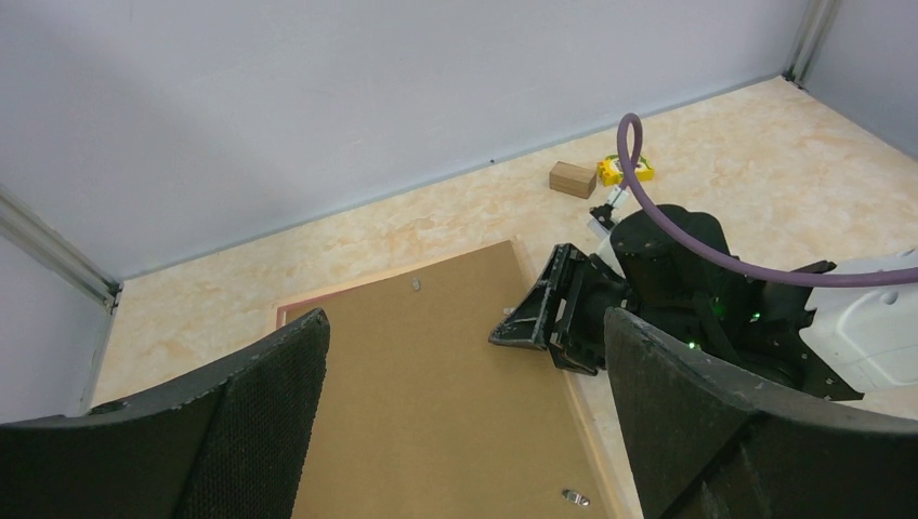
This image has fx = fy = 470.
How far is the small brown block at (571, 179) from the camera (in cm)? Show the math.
True size ≈ 6.5 cm
Edge pixels: (550, 173), (594, 186)
Size in pixels = sqrt((594 - 550)^2 + (186 - 173)^2) = 46 px
Depth = focal length * true size / size in pixels = 470 * 6.5 / 46 = 66.4 cm
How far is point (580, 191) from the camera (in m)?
0.66
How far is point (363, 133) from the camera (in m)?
0.67
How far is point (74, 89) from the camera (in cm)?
52.7
